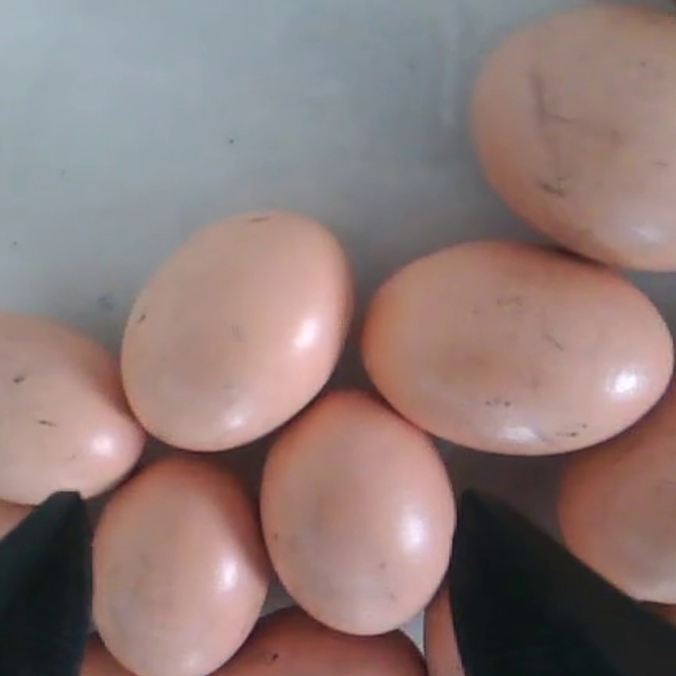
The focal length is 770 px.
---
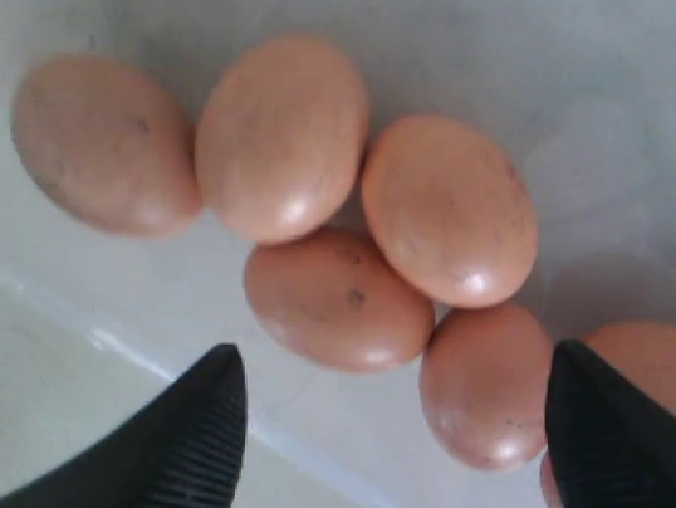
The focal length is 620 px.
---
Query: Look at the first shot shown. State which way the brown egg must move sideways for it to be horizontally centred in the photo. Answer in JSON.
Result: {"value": "left"}
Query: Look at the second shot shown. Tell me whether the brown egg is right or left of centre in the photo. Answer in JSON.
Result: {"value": "right"}
